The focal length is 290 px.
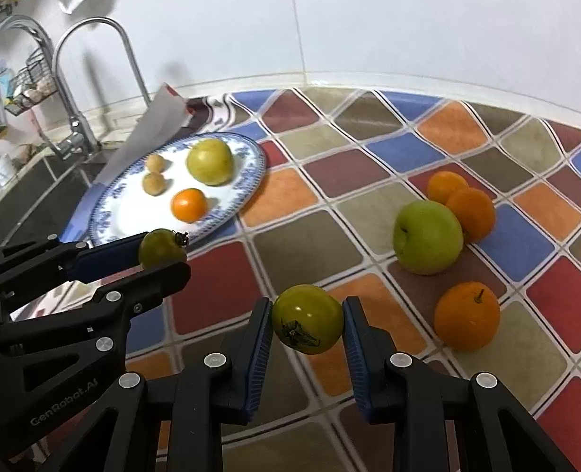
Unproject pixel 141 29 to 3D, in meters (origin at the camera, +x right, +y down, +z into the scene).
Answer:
(-0.273, -0.361, 0.371)

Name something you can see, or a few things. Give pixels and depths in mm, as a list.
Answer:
- green apple (427, 237): 163 mm

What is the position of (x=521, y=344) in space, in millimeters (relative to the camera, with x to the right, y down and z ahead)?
(146, 72, 134)

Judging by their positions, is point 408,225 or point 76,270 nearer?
point 76,270

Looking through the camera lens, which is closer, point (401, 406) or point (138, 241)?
point (401, 406)

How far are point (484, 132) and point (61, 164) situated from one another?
87.3 centimetres

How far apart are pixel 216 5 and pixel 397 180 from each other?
0.35 meters

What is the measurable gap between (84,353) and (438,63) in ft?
1.35

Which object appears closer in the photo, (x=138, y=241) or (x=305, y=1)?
(x=138, y=241)

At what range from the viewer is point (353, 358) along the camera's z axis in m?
0.09

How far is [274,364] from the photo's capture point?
16.4 cm

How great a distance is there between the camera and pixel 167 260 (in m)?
0.15

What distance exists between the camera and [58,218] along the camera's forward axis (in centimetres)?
38.9

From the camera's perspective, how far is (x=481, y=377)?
2.49 inches

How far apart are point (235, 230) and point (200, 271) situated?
0.05m

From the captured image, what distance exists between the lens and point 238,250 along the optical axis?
23.4cm

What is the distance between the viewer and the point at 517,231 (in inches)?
7.63

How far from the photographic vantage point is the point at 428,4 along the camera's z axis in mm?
229
